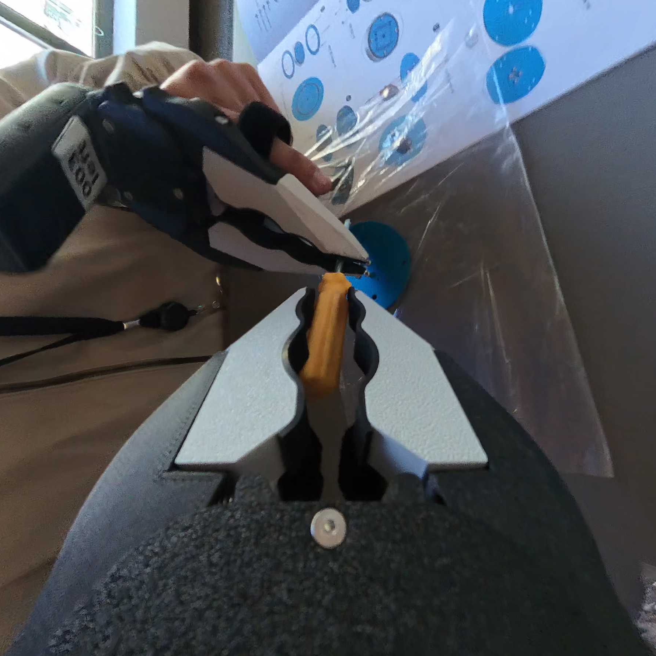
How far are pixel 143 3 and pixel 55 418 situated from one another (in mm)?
2342

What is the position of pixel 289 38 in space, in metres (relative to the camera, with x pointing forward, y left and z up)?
(0.301, 0.039, 0.297)

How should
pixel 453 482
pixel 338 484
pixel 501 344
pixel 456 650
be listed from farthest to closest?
pixel 338 484 > pixel 501 344 > pixel 453 482 > pixel 456 650

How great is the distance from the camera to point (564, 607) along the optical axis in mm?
41

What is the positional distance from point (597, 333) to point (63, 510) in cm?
40.6

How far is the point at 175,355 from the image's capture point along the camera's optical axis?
0.319 metres

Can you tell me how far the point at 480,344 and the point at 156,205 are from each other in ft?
0.760

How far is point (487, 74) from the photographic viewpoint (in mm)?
203

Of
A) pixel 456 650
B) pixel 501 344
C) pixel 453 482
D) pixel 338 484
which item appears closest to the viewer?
pixel 456 650

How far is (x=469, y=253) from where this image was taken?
21.1 cm

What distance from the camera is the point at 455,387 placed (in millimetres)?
81

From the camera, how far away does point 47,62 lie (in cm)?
27.8

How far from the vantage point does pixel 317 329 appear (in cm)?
12.5

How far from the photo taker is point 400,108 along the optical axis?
23.8 centimetres

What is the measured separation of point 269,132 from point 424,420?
171 mm

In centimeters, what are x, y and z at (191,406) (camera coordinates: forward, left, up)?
(7.7, 3.5, -2.0)

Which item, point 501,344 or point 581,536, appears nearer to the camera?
point 581,536

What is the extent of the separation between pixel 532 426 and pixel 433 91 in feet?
0.832

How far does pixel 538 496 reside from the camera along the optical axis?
5.7 centimetres

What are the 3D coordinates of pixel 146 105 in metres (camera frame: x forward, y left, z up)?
(0.144, 0.087, 0.107)

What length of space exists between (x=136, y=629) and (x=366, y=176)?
28.3 cm

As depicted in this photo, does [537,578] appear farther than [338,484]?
No
